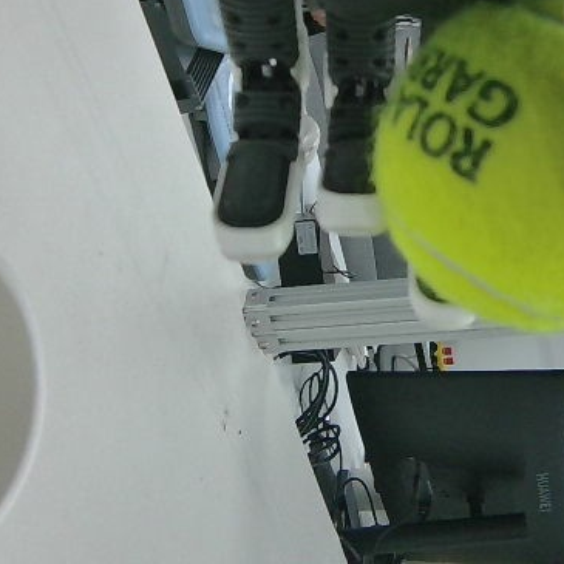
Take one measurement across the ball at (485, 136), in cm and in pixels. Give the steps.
Real size ≈ 5.2 cm
Endpoints: (450, 19), (545, 333)
Apparent size = √((545 - 450)² + (333 - 19)²) = 328 px
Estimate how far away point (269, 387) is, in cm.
79.6
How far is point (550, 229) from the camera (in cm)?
10.0
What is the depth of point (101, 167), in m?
0.456
